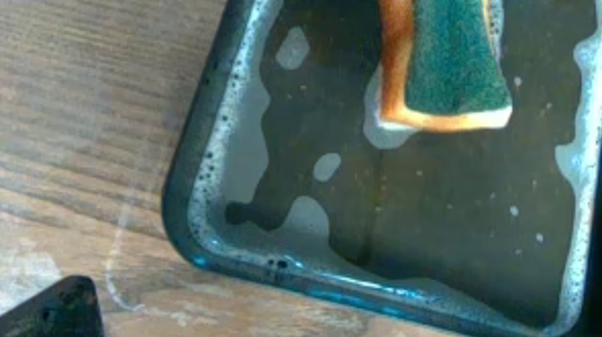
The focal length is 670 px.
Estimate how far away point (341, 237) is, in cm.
27.3
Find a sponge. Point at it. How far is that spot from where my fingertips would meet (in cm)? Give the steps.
Where the fingertips would meet: at (356, 313), depth ≈ 9.5 cm
Sponge: at (445, 94), depth ≈ 27.4 cm
Forward = object depth - fingertip depth = 27.4 - 9.5 = 17.9 cm
Right of the fingertips ≈ 3.5 cm
Down from the fingertips ≈ -2.7 cm
Total distance = sqrt(forward^2 + right^2 + down^2) = sqrt(17.9^2 + 3.5^2 + (-2.7)^2) = 18.4 cm
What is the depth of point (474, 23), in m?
0.283
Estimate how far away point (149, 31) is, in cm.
28.8
